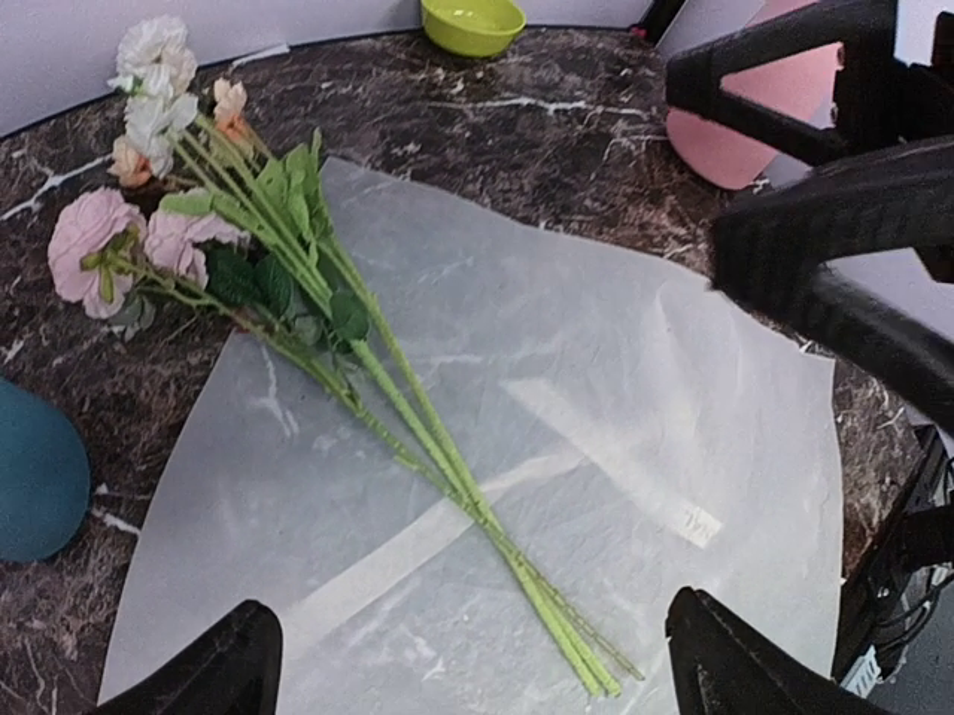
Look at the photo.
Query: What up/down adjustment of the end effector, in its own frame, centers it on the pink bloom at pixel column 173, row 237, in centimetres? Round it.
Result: Up: 5cm.
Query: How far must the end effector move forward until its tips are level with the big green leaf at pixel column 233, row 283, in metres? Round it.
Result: 0.22m.
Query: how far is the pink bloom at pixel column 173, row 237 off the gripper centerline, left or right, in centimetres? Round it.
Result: Left: 18cm.
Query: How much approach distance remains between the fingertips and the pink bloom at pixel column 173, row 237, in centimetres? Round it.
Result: 21cm.
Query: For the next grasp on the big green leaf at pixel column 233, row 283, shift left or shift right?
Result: Left.
